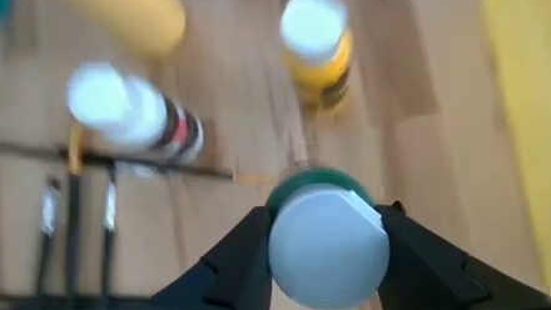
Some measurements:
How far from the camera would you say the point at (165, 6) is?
259 millimetres
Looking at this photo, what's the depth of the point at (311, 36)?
170 millimetres
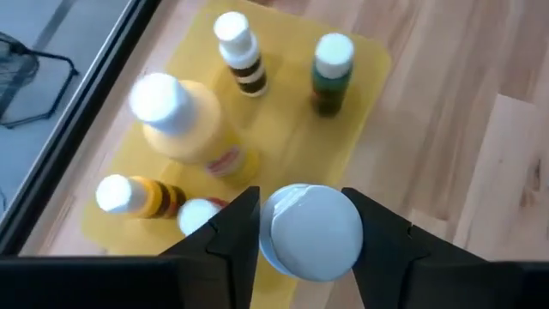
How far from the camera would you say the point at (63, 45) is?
1451 millimetres
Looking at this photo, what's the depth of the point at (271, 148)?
296 millimetres
